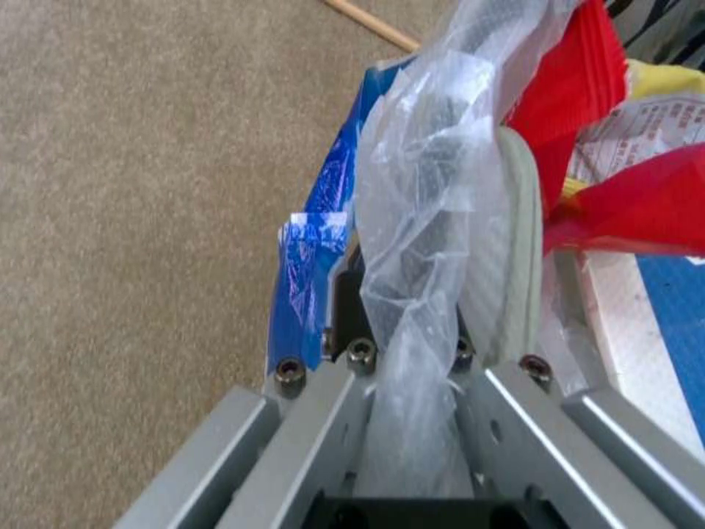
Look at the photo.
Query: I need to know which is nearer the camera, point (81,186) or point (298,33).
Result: It looks like point (81,186) is nearer.
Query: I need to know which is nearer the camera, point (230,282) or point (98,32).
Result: It looks like point (230,282) is nearer.
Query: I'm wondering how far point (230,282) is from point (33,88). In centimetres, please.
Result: I get 28.3 centimeters.
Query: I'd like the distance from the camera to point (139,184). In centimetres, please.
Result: It's 38.2 centimeters away.
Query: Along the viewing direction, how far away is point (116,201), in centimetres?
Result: Close to 37.1 centimeters.
